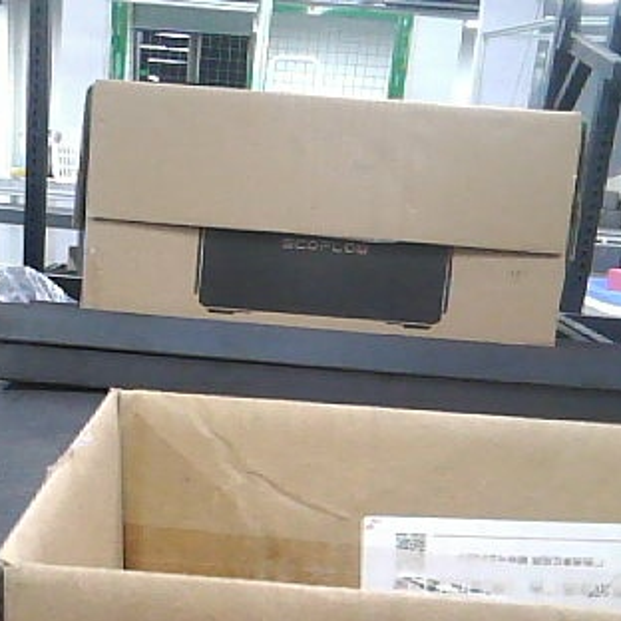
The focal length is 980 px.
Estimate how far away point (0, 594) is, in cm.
22.1
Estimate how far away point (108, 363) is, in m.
1.05
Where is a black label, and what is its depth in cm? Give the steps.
Position in the image: (247, 269)
Edges: (200, 267), (446, 286)
Apparent span = sqrt((446 - 200)^2 + (286 - 267)^2) = 247 px
True span: about 24.8 cm
Distance from the camera = focal length * true span / apparent span = 980 * 24.8 / 247 = 98.4 cm
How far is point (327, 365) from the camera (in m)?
0.96
